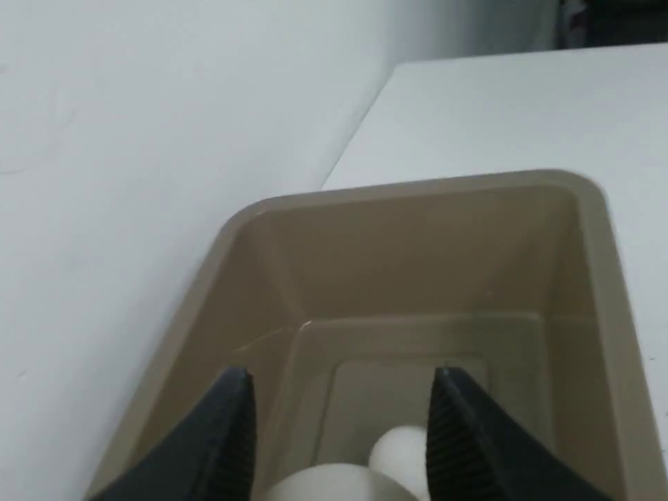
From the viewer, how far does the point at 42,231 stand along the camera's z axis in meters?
0.313

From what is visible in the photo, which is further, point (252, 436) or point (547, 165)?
point (547, 165)

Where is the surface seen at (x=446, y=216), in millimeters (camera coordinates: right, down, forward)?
(70, -21, 390)

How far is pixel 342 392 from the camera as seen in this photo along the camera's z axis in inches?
15.84

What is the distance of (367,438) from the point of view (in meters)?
0.371

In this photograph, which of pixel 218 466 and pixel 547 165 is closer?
pixel 218 466

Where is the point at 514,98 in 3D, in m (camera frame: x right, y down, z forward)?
(0.182, -0.153, 0.637)

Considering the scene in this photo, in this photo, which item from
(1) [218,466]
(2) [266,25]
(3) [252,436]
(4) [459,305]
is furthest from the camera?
(2) [266,25]

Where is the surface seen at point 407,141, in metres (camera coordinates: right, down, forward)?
(0.072, -0.107, 0.619)

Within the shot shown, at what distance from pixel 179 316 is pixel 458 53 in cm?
79.0

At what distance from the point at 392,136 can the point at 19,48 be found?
0.394 meters

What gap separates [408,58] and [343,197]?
44.6 centimetres

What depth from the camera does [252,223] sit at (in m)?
0.401

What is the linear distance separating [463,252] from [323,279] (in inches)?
3.82

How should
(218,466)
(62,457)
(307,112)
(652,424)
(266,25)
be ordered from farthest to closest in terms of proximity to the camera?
(307,112) > (266,25) > (62,457) > (652,424) > (218,466)

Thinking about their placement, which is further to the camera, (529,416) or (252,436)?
(529,416)

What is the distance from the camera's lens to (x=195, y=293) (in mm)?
352

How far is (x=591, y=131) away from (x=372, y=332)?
0.944 ft

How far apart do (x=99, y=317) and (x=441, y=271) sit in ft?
0.696

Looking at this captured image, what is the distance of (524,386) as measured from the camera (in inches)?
14.72

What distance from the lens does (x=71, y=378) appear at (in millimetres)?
334

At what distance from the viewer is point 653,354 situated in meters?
0.373

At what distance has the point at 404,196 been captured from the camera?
39.0 cm
